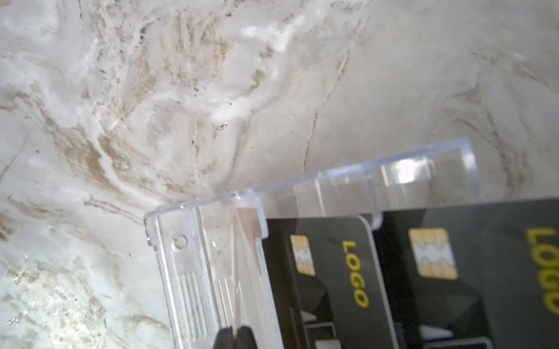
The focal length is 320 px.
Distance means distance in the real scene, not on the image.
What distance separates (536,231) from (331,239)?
0.153 ft

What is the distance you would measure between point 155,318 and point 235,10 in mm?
160

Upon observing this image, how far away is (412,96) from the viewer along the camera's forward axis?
178 mm

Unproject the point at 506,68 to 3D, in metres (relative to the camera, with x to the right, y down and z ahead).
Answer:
(0.116, -0.052, 0.183)

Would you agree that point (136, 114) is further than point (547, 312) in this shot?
Yes

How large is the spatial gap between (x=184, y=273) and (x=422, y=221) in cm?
12.1

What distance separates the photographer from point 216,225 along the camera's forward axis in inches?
6.50

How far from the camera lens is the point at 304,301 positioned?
0.114 metres

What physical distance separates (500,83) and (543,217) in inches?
5.43

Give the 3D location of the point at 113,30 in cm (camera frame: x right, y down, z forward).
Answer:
(-9.2, -7.4, 16.3)

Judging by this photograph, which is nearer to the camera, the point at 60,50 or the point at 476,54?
the point at 60,50

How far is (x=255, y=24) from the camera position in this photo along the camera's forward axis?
0.559ft

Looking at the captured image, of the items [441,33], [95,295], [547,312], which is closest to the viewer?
[547,312]

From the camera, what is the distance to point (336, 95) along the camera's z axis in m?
0.174

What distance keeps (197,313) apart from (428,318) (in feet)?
0.376

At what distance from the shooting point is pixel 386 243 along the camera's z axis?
93 millimetres

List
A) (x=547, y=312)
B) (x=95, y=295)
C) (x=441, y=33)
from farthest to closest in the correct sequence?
(x=441, y=33) → (x=95, y=295) → (x=547, y=312)

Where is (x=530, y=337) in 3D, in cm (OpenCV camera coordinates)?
(5.1, 3.1, 7.5)

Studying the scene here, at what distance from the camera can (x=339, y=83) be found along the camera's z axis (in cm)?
17.4

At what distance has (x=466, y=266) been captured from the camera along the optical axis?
8.0cm

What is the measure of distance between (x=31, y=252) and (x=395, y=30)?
0.224 m

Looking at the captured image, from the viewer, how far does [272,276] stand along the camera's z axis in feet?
0.414

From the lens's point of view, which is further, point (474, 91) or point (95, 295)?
point (474, 91)
